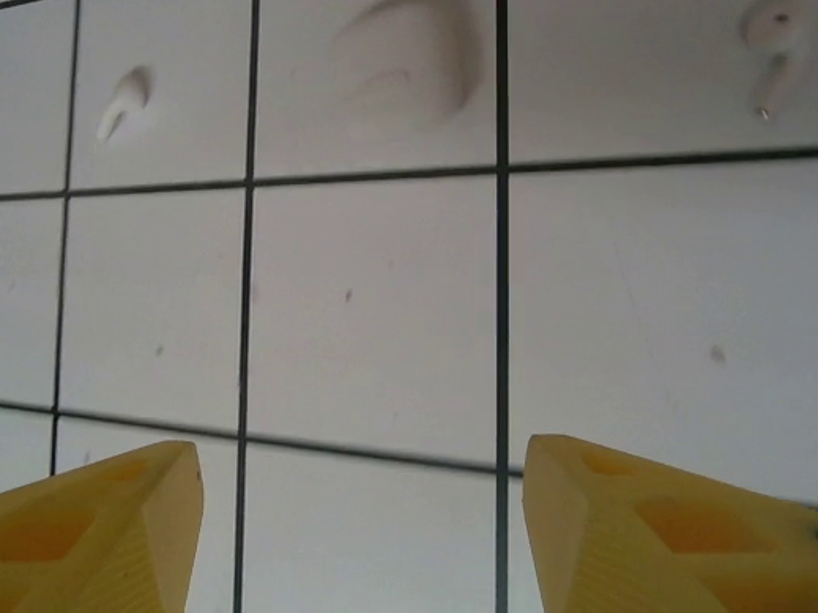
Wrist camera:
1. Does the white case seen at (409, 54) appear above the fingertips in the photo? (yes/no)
yes
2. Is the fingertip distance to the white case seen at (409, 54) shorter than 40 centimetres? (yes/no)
yes
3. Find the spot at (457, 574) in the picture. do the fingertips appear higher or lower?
higher
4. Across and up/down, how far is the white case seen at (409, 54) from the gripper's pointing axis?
right 1.9 centimetres / up 3.2 centimetres
